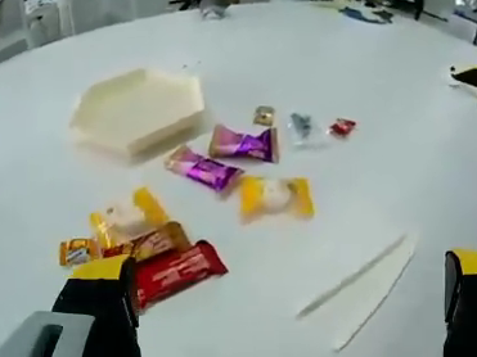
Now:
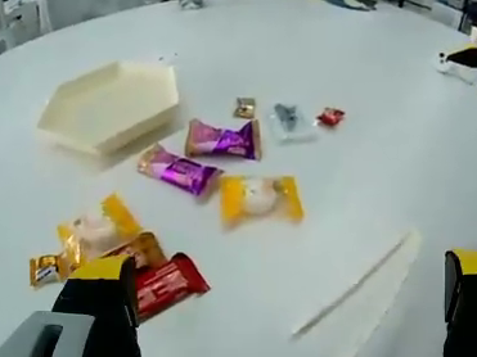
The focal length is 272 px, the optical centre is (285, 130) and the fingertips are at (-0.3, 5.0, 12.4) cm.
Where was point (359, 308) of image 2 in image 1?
[358, 295]
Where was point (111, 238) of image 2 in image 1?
[141, 224]
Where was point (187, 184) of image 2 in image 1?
[211, 181]
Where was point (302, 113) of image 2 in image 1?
[316, 122]
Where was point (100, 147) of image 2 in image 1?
[131, 146]
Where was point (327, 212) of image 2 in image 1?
[335, 211]
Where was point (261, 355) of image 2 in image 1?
[267, 331]
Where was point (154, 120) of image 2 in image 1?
[181, 123]
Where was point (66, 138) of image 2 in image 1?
[97, 137]
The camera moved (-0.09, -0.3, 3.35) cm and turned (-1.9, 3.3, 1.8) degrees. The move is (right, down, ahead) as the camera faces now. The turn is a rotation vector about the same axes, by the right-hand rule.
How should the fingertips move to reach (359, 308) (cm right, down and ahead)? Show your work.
Same point in image 1: (358, 295)
Lens distortion: too large to triangulate
Depth ≈ 16.8 cm
Right of the camera ≈ 5.6 cm
Down from the camera ≈ 13.4 cm
Offset = (right, down, depth) - fingertips = (5.6, 13.4, 16.8) - (-0.3, 5.0, 12.4) = (5.9, 8.4, 4.4) cm
Between the fingers? no
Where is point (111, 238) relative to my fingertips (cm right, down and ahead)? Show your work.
Same point in image 1: (141, 224)
Lens distortion: too large to triangulate
Depth ≈ 17.2 cm
Right of the camera ≈ -13.9 cm
Down from the camera ≈ 8.6 cm
Offset = (right, down, depth) - fingertips = (-13.9, 8.6, 17.2) - (-0.3, 5.0, 12.4) = (-13.6, 3.6, 4.8) cm
Between the fingers? no
